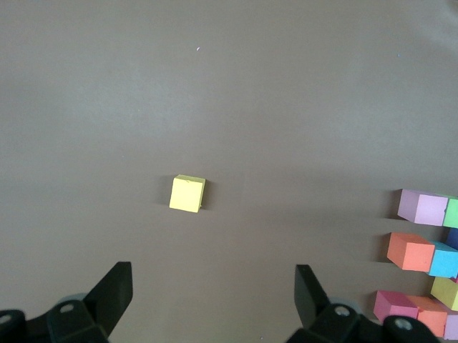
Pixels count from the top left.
The way the yellow block located at column 188, row 187 must go, vertically in the frame, to land at the orange block located at column 411, row 251 is down.
In this photo, the way the pale pink block located at column 422, row 207 must go, left or right, to reach the yellow block located at column 188, row 187 is left.
The orange block located at column 411, row 251 reaches the pale pink block located at column 422, row 207 after moving, by the camera's directions, 0.6 inches to the right, 3.7 inches up and 0.6 inches back.
